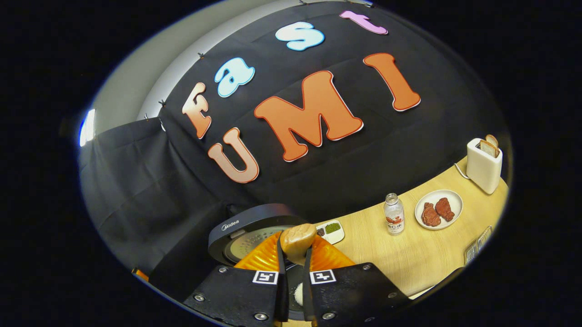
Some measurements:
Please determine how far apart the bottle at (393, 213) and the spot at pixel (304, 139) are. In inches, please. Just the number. 17.6
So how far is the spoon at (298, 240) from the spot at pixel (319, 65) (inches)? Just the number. 24.3
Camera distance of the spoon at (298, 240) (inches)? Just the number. 4.0
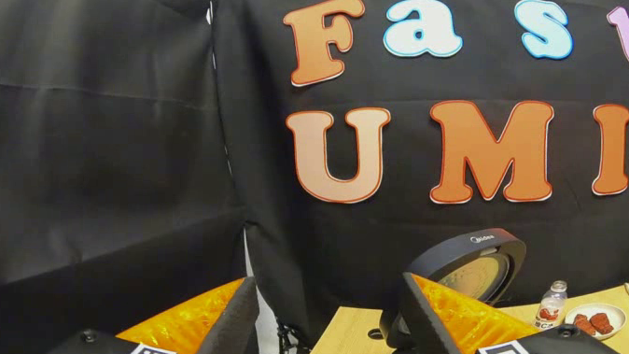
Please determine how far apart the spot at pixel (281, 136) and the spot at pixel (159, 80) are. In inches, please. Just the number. 17.3
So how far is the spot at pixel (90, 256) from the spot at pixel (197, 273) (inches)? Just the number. 14.1
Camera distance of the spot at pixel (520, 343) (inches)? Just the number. 2.6
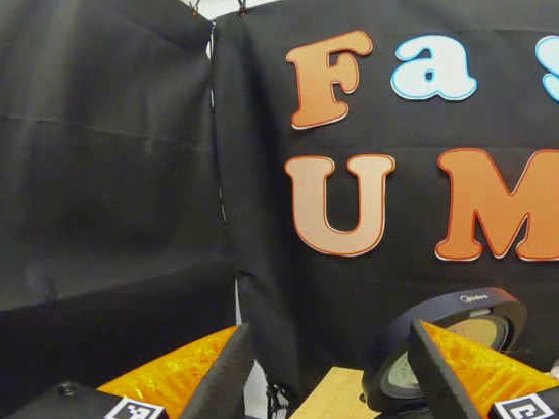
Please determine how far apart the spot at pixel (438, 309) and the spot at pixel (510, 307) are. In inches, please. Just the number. 4.0
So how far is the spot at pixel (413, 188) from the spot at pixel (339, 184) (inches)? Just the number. 7.9
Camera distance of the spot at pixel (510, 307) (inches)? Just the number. 12.3
